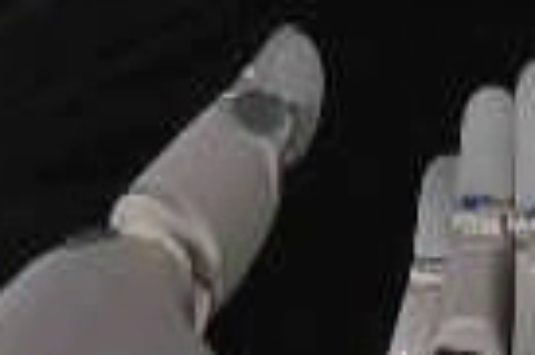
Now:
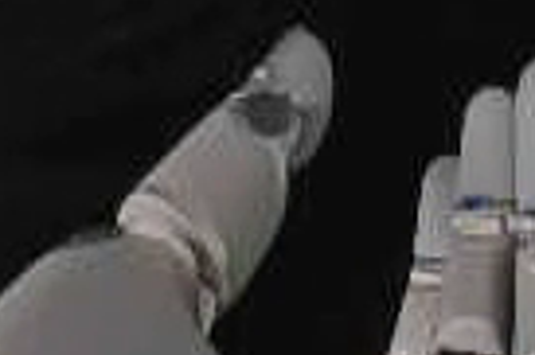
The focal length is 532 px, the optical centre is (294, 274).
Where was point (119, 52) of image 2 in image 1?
[117, 83]
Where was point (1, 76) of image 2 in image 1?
[2, 106]
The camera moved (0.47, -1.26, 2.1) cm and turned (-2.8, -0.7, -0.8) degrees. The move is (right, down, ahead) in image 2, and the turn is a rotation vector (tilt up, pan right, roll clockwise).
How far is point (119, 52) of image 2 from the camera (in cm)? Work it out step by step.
In image 1: (117, 83)
Lens distortion: too large to triangulate
Depth ~ 92.2 cm
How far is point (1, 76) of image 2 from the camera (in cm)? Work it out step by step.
In image 1: (2, 106)
Lens distortion: too large to triangulate
Depth ~ 100.4 cm
